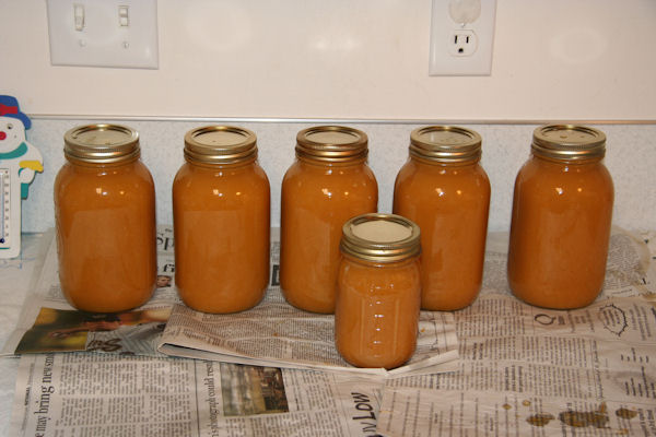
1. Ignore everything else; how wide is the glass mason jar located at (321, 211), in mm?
Somewhere near 90 millimetres.
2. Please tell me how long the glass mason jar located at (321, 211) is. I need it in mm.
It's about 181 millimetres long.
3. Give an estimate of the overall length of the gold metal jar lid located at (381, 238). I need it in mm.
Approximately 70 millimetres.
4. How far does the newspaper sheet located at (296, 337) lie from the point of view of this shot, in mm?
Somewhere near 1185 millimetres.
